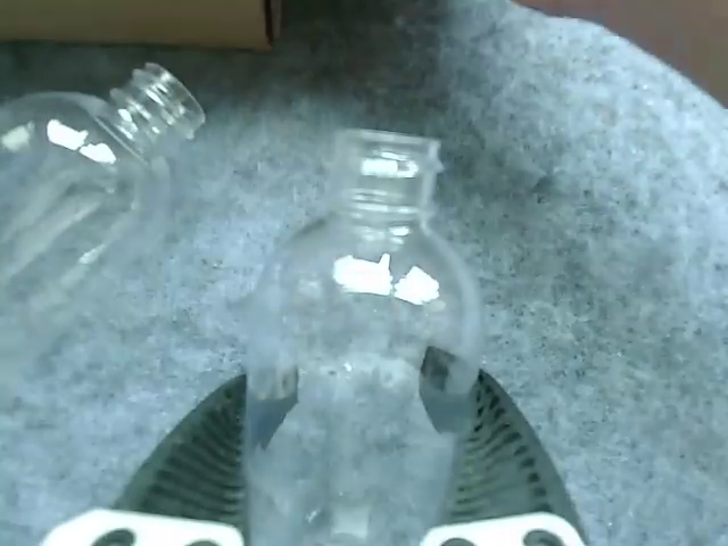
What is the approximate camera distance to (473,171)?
15.5cm

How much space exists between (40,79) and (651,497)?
0.208 m

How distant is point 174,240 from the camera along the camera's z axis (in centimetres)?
14.1

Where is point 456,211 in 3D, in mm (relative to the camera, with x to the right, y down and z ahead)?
(24, -19, 152)

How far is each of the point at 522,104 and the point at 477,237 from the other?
0.150 ft

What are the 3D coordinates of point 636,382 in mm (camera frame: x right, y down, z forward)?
(76, 32, 151)

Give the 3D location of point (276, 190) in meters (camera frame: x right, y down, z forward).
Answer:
(-0.029, -0.024, 0.146)

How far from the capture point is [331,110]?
152 millimetres

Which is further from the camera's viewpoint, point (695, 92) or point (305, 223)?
point (695, 92)

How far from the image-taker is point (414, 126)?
6.09 inches

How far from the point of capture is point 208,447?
4.05 inches

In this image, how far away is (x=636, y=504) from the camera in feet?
0.476

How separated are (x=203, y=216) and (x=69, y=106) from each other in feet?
0.151

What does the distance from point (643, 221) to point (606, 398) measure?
0.182 ft

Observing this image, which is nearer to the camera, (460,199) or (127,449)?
(127,449)

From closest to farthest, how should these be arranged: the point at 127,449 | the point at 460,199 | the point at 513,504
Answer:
1. the point at 513,504
2. the point at 127,449
3. the point at 460,199

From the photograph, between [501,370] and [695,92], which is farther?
[695,92]

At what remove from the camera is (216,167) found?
145 millimetres

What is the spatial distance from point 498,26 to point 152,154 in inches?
4.43

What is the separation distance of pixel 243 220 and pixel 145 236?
0.087ft

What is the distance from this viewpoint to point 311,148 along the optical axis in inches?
5.89

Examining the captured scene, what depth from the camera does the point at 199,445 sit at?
10.2 cm

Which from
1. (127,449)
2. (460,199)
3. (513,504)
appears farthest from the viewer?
(460,199)
